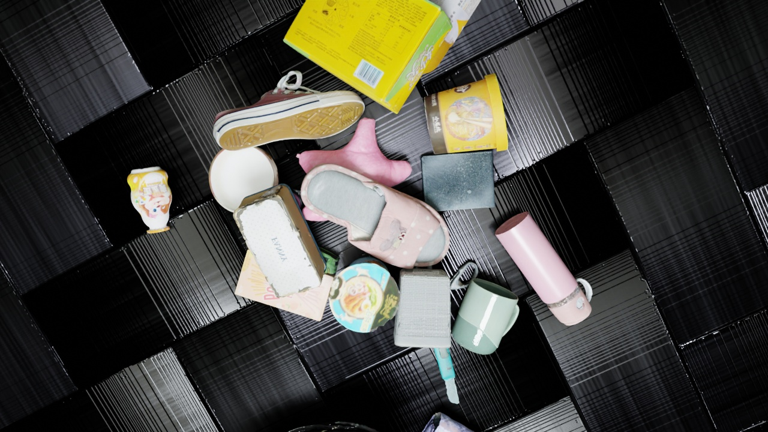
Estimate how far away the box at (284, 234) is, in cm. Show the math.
Opposite edges: (258, 192), (303, 291)
Physical span ≈ 17.0 cm
Span in the image = √((303 − 258)² + (291 − 192)²) = 109 px
Focal length ≈ 550 px
Distance = focal length × physical span ÷ span in the image = 550 × 17.0 ÷ 109 = 85.8 cm
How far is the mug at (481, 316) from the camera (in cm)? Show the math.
Opposite edges: (499, 285), (473, 352)
Physical span ≈ 12.1 cm
Span in the image = √((499 − 473)² + (352 − 285)²) = 72 px
Distance = focal length × physical span ÷ span in the image = 550 × 12.1 ÷ 72 = 92.4 cm
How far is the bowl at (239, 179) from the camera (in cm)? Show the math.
Opposite edges: (208, 179), (278, 180)
Physical span ≈ 11.5 cm
Span in the image = √((278 − 208)² + (180 − 179)²) = 70 px
Distance = focal length × physical span ÷ span in the image = 550 × 11.5 ÷ 70 = 90.4 cm
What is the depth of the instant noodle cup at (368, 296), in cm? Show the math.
Opposite edges: (363, 258), (363, 333)
Physical span ≈ 12.2 cm
Span in the image = 333 − 258 = 75 px
Distance = focal length × physical span ÷ span in the image = 550 × 12.2 ÷ 75 = 89.5 cm
